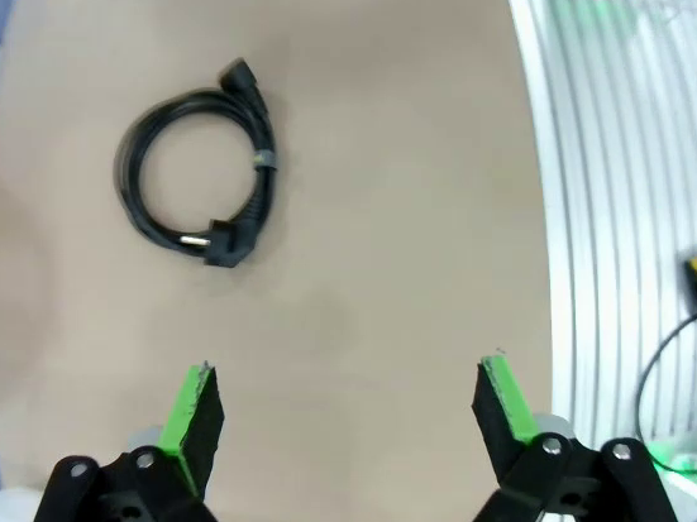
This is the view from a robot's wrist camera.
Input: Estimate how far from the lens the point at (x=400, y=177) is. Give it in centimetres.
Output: around 35.9 centimetres
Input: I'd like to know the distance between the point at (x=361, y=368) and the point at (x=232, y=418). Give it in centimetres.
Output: around 12.0 centimetres
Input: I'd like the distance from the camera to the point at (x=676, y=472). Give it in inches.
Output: around 16.5 inches
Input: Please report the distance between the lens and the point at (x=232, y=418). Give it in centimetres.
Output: around 36.6 centimetres
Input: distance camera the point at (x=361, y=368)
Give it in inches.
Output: around 14.0 inches
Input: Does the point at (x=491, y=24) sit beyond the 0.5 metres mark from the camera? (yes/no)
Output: no
